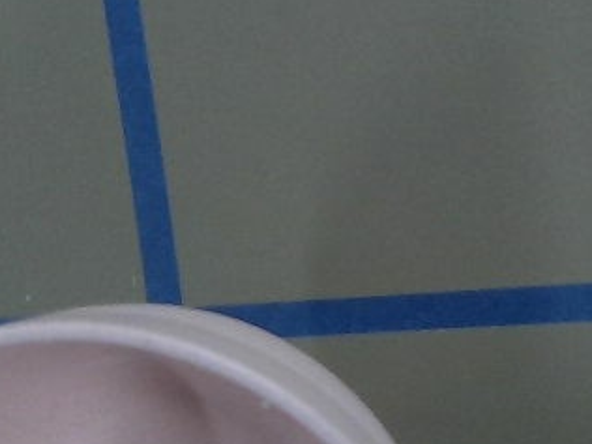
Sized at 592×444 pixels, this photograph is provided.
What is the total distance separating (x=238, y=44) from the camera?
220mm

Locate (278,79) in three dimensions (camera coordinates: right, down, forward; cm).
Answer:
(-0.5, -3.6, 22.0)

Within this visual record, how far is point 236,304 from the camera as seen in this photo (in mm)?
237

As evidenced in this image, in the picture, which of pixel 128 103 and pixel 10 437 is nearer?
pixel 10 437

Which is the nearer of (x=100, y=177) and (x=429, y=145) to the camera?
(x=429, y=145)

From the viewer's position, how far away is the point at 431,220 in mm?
218

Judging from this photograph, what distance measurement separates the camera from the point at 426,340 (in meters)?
0.226

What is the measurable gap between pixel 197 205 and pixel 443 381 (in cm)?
7.9

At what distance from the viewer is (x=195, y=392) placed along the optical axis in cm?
20.6

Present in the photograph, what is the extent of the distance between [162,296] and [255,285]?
0.027 m

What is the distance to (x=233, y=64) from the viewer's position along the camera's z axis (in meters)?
0.222

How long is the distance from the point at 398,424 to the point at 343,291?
0.126ft

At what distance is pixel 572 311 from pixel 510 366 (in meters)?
0.021

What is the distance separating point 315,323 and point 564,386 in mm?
67

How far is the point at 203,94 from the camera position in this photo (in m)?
0.225

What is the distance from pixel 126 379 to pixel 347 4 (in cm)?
10.4

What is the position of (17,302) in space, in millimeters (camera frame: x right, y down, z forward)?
(-77, 22, 251)

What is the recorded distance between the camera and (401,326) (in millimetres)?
227

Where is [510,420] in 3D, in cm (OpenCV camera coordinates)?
(5.6, 5.2, 22.5)

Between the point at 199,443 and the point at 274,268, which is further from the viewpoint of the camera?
the point at 274,268

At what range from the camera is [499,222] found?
0.704ft
